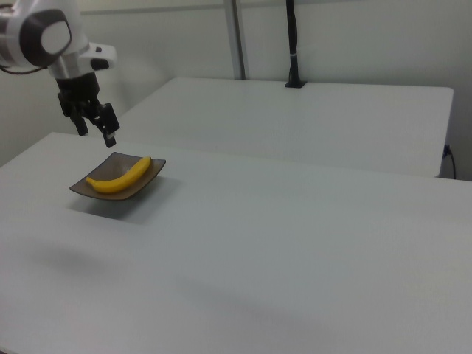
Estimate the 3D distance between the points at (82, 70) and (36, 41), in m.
0.13
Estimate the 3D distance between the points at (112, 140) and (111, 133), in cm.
1.5
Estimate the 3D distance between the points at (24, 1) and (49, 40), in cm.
7.0
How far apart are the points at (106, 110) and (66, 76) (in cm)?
9.9
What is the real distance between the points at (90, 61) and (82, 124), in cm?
19.4
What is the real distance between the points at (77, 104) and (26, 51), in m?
0.22
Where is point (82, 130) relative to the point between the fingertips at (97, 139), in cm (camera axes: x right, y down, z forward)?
-3.7, -2.1, 1.4
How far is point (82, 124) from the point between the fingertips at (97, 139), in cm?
5.1
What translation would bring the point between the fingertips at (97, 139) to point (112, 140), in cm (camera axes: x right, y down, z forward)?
4.3, 0.5, -3.9
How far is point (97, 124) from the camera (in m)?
0.92
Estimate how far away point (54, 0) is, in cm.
75.6
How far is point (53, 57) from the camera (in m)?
0.76
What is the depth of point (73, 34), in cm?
81.0
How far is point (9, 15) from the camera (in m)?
0.71
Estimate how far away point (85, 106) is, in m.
0.91
